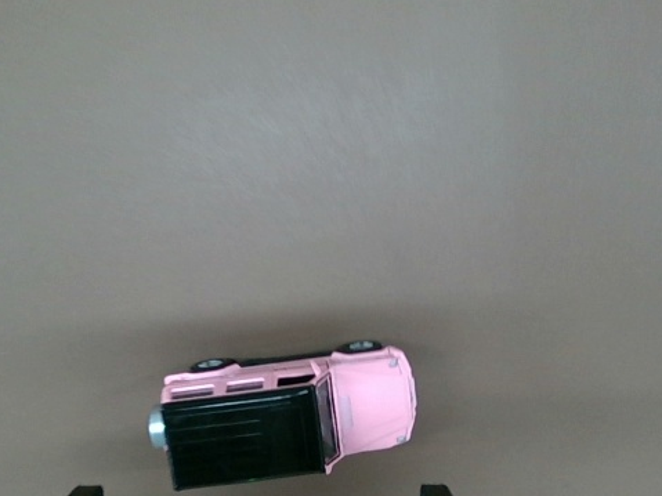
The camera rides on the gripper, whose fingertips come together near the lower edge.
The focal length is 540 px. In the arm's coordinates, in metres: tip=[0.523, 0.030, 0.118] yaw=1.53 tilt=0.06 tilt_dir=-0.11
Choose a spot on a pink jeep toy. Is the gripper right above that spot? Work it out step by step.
Pink jeep toy: at (248, 420)
Spot straight below the gripper: (275, 403)
Offset right in the picture ≈ -0.012 m
Offset up in the picture ≈ -0.007 m
Picture right, in the arm's axes = (cos(yaw), sin(yaw)) = (cos(1.53), sin(1.53)) = (0.041, 0.999)
Picture up, in the arm's axes = (-sin(yaw), cos(yaw)) = (-0.999, 0.041)
Move = offset right × picture right + offset up × picture up = -0.012 × (0.041, 0.999) + (-0.007) × (-0.999, 0.041) = (0.007, -0.012) m
Target = tip + move = (0.523, 0.030) + (0.007, -0.012) = (0.530, 0.018) m
Distance to move = √(0.007² + (-0.012)²) = 0.014 m
Lined up (within 0.02 m)? 0.014 < 0.02, so yes
